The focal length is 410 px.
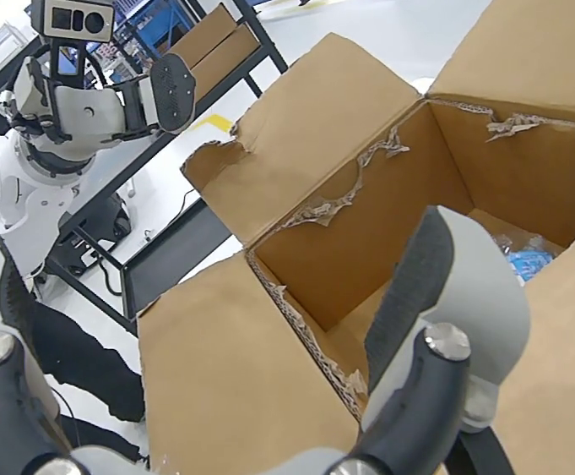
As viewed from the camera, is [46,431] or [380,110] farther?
[380,110]

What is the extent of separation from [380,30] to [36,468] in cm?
278.9

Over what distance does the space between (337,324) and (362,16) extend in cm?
287.9

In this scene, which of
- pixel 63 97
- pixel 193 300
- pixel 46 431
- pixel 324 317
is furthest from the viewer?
pixel 324 317

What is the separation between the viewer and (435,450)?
0.235 feet

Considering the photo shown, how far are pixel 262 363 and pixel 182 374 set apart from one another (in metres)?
0.063

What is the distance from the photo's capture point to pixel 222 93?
0.935 m

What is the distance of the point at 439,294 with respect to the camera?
84mm

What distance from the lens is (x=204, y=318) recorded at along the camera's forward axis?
0.342 meters

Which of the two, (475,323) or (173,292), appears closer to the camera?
(475,323)

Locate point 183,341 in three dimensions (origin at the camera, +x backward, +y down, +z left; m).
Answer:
(-0.330, 0.087, 0.085)

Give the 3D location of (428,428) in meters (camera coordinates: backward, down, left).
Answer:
(-0.073, 0.031, -0.022)

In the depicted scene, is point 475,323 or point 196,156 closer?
point 475,323

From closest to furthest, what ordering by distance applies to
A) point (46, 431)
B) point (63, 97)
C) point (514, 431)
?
point (46, 431)
point (514, 431)
point (63, 97)

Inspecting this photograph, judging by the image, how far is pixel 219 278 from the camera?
0.375 meters

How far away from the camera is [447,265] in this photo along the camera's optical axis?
8.6 centimetres

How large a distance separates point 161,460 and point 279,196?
0.789 ft

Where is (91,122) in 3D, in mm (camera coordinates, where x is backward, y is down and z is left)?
(-308, -87, 160)

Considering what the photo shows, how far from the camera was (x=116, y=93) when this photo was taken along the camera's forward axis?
31.7 cm

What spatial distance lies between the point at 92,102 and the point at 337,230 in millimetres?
263

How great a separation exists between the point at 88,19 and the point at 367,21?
2770 mm

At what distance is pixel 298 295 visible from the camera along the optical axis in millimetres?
448

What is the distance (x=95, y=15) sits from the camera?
0.322m
